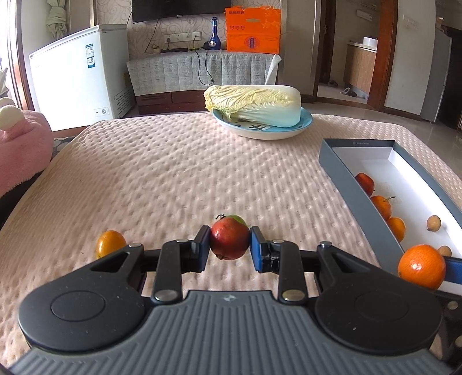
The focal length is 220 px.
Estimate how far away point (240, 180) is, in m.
0.294
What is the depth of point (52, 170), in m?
0.309
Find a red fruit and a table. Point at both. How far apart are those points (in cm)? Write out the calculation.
Red fruit: pixel (229, 238), depth ≈ 13.2 cm
Table: pixel (173, 173), depth ≈ 30.6 cm
Difference in the image plane ≈ 9.4 cm
Depth difference = 30.6 - 13.2 = 17.4 cm
Total distance = √(difference in the image plane² + depth difference²) = √(9.4² + 17.4²) = 19.8 cm
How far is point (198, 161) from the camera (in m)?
0.330
